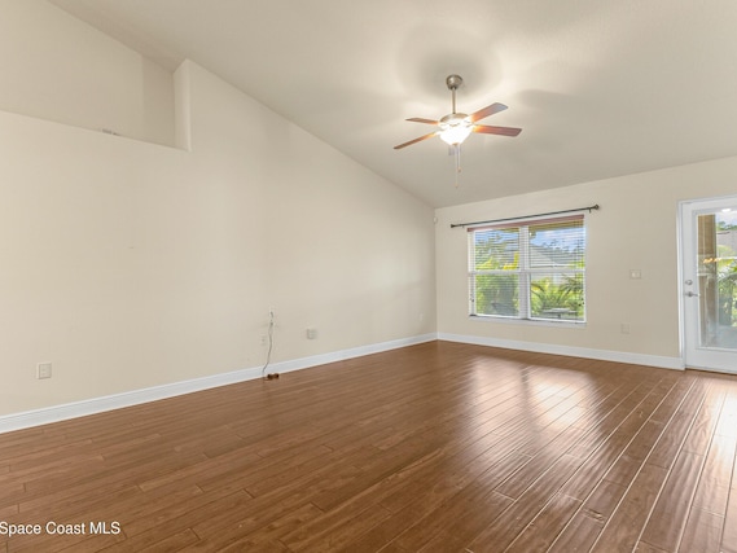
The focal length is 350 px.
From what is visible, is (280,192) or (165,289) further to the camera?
(280,192)

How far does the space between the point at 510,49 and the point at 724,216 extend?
3.33 meters

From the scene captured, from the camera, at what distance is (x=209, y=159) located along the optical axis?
3.82 m

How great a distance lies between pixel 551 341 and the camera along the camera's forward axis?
17.3 ft

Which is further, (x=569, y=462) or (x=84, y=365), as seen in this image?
(x=84, y=365)

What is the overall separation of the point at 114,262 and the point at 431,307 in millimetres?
4836

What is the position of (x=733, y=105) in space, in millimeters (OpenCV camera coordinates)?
(3250, -1525, 3225)

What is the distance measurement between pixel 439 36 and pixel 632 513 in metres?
3.41

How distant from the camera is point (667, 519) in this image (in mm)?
1676

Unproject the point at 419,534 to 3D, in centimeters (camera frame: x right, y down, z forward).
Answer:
(22, 114, 157)

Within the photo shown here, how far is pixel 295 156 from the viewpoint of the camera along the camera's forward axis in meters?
4.56

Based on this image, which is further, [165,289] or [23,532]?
[165,289]

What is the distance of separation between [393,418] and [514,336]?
3.44m

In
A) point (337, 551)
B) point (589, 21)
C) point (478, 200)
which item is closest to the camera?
point (337, 551)

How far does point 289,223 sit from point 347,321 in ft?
5.36

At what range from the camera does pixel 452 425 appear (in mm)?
2730

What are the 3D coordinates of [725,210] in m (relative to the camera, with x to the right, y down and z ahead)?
(4.05, -0.75, 4.10)

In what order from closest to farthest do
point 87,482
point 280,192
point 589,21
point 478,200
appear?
point 87,482
point 589,21
point 280,192
point 478,200

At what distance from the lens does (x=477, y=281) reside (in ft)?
20.2

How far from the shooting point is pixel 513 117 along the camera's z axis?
378 centimetres

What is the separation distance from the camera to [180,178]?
361 centimetres

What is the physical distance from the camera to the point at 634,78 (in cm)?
304

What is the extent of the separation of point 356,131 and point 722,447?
4.43 m
